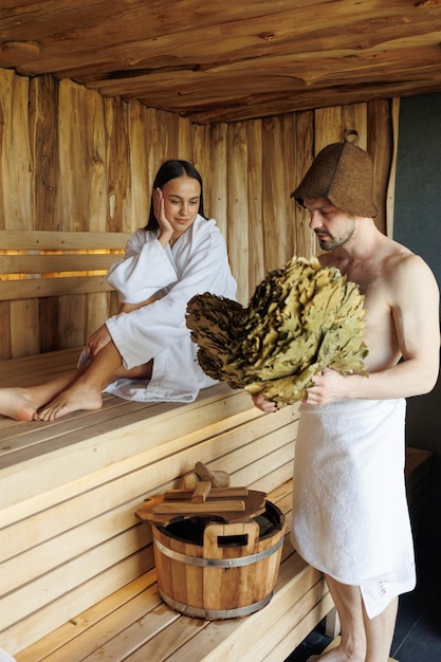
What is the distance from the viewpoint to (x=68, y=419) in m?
2.26

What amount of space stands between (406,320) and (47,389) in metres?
1.36

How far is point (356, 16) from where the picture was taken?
2.38 metres

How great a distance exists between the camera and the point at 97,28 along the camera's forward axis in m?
2.50

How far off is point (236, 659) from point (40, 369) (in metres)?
1.65

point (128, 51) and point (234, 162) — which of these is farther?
point (234, 162)

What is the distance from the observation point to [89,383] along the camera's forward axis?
7.97ft

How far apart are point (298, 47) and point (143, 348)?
1436 millimetres

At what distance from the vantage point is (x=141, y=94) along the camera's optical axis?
365 centimetres

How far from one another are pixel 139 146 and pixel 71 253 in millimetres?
837

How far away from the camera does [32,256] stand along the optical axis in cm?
339

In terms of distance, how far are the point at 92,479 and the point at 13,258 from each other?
162 cm

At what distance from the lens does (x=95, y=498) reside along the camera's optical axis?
6.82 ft

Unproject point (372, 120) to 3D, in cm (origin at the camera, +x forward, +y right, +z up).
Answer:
(370, 88, 122)

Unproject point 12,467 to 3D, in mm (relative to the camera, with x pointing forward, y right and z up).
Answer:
(1766, -576, -378)

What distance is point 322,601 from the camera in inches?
100

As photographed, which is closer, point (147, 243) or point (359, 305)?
point (359, 305)

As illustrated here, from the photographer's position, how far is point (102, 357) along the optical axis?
99.3 inches

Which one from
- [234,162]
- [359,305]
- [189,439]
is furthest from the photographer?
[234,162]

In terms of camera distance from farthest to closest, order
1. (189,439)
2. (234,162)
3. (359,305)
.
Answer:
(234,162) → (189,439) → (359,305)

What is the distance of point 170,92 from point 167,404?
194 cm

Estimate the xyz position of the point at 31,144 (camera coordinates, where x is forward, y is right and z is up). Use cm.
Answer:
(332, -98, 97)

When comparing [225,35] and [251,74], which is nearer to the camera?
[225,35]
